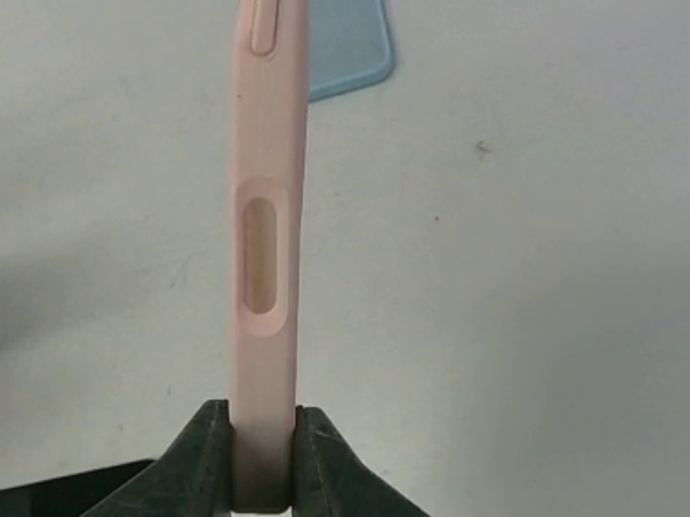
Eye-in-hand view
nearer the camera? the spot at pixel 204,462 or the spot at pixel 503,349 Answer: The spot at pixel 204,462
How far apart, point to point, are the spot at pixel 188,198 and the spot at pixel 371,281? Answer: 13.7 centimetres
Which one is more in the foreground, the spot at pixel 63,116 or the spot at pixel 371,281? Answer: The spot at pixel 371,281
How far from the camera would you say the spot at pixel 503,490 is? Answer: 37.0 centimetres
